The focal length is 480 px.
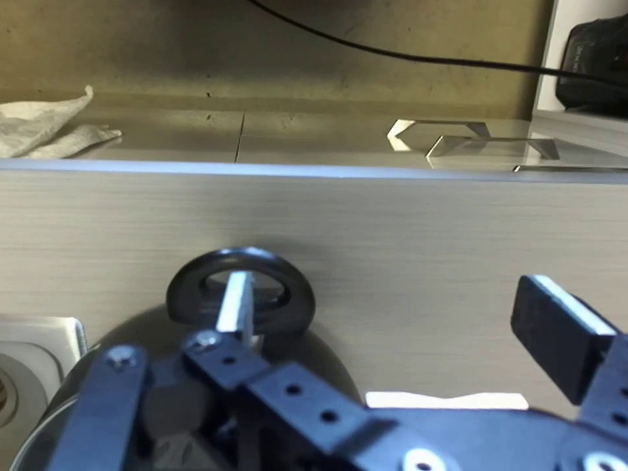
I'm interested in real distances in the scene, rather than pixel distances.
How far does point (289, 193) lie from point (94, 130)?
0.489 metres

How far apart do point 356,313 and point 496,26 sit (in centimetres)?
96.1

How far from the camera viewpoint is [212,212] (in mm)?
356

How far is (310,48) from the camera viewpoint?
110.1cm

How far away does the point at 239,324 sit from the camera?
0.124 metres

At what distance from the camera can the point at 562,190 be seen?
0.375m

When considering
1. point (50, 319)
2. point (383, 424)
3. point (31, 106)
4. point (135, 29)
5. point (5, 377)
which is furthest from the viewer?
point (135, 29)

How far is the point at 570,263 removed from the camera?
0.400 m

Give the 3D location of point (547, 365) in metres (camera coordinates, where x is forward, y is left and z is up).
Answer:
(0.145, -0.069, -0.038)

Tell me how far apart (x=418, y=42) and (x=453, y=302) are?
865 mm

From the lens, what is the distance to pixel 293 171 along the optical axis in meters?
0.357

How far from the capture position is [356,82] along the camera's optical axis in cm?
113.5

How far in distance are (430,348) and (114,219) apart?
27.8cm

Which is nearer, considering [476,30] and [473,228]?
[473,228]

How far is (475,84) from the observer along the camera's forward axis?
1.160 m

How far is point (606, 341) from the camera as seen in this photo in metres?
0.126

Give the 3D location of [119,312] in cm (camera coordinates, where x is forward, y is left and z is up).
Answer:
(37.7, 15.6, -6.2)

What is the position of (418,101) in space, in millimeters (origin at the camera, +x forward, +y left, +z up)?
(1161, -250, 320)

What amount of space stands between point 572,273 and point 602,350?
312 mm

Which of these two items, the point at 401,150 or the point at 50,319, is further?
the point at 401,150

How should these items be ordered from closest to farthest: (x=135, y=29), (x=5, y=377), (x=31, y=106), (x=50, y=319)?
(x=50, y=319) → (x=5, y=377) → (x=31, y=106) → (x=135, y=29)

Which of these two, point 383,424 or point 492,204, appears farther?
point 492,204

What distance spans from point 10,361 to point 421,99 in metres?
1.019
